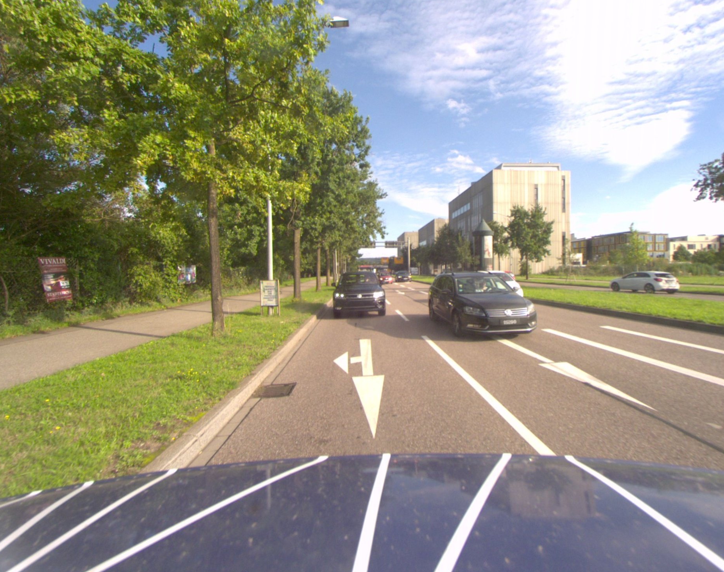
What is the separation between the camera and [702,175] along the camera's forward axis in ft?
63.2

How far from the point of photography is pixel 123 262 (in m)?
13.3

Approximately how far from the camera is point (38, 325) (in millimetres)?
9604

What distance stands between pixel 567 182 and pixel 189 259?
270 ft

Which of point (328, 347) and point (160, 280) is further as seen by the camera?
point (160, 280)

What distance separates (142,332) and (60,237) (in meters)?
3.68

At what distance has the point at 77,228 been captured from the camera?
36.1 ft

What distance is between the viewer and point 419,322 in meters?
11.6

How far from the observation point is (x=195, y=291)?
18294mm

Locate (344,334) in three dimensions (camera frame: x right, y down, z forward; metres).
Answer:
(-0.43, 1.33, 10.01)

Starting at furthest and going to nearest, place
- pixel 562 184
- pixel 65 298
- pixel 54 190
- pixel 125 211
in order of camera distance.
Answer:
pixel 562 184
pixel 125 211
pixel 65 298
pixel 54 190

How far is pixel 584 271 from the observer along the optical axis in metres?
71.9

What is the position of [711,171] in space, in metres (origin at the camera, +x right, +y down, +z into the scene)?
(19.71, -6.40, 18.34)

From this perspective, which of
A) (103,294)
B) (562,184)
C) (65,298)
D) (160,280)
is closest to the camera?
(65,298)

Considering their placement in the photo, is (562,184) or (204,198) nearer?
(204,198)

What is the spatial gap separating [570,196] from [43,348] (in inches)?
3496

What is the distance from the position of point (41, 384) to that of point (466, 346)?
732cm

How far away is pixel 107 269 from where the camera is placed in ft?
40.5

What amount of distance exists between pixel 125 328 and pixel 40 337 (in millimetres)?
1814

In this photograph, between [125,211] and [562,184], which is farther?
[562,184]

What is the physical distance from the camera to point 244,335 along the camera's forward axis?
926cm

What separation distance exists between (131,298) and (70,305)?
2.79 m

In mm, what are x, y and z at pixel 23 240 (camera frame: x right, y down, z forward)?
(-8531, -1173, 9722)
